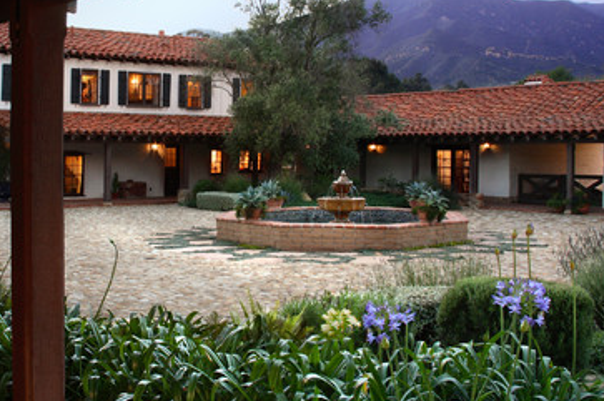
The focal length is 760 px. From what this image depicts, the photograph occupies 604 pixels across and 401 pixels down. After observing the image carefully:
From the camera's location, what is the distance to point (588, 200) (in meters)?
23.4

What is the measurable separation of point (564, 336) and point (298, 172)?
19469mm

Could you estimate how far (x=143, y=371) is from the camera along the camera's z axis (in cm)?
394

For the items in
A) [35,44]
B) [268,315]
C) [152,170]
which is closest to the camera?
[35,44]

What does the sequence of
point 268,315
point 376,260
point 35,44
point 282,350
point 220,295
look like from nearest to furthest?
point 35,44
point 282,350
point 268,315
point 220,295
point 376,260

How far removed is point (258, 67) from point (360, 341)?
1802 centimetres

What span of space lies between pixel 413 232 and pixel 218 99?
15429 millimetres

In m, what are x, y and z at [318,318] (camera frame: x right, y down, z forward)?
(0.13, 0.99, 6.52)

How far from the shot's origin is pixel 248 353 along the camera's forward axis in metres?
4.17

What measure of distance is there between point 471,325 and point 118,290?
5.10 m

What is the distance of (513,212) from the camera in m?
23.8

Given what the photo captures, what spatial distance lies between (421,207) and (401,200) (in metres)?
8.72

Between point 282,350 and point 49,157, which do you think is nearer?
point 49,157

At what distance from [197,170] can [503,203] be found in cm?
1084

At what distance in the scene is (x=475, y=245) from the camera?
50.0ft

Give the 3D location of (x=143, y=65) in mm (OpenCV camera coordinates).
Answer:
(-5716, -4884, 26729)

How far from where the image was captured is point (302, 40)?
23.8 m

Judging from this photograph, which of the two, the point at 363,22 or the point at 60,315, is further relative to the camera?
the point at 363,22

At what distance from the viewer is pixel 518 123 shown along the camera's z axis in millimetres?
24598

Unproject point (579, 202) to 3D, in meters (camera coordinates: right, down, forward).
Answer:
(7.86, 0.00, 22.76)

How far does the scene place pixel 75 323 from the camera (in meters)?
4.79

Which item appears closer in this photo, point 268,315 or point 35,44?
point 35,44

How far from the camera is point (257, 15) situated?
23671 mm
